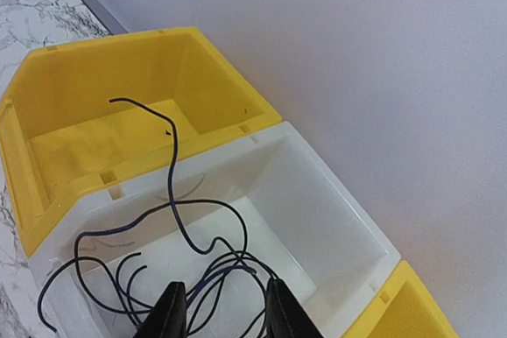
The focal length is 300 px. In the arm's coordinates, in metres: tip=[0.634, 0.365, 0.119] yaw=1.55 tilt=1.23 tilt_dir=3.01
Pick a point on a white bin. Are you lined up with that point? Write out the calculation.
White bin: at (312, 231)
Spot straight below the gripper: (176, 330)
Gap right in the picture ≈ 0.083 m
Gap up in the picture ≈ 0.064 m
Picture right, in the arm's axes = (cos(yaw), sin(yaw)) = (cos(1.55), sin(1.55)) = (0.021, 1.000)
Picture up, in the arm's axes = (-sin(yaw), cos(yaw)) = (-1.000, 0.021)
Move = gap right × picture right + gap up × picture up = 0.083 × (0.021, 1.000) + 0.064 × (-1.000, 0.021) = (-0.062, 0.084) m
New position = tip + move = (0.634, 0.365) + (-0.062, 0.084) = (0.572, 0.449) m
Length of the move = √((-0.062)² + 0.084²) = 0.104 m
Lined up (within 0.02 m)? 0.104 ≥ 0.02, so no
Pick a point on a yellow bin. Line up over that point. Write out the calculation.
Yellow bin: at (70, 144)
Spot straight below the gripper: (176, 330)
Gap right in the picture ≈ -0.101 m
Gap up in the picture ≈ 0.127 m
Picture right, in the arm's axes = (cos(yaw), sin(yaw)) = (cos(1.55), sin(1.55)) = (0.021, 1.000)
Picture up, in the arm's axes = (-sin(yaw), cos(yaw)) = (-1.000, 0.021)
Move = gap right × picture right + gap up × picture up = -0.101 × (0.021, 1.000) + 0.127 × (-1.000, 0.021) = (-0.129, -0.098) m
New position = tip + move = (0.634, 0.365) + (-0.129, -0.098) = (0.505, 0.267) m
Length of the move = √((-0.129)² + (-0.098)²) = 0.162 m
Lined up to begin with (within 0.02 m)? 0.162 ≥ 0.02, so no
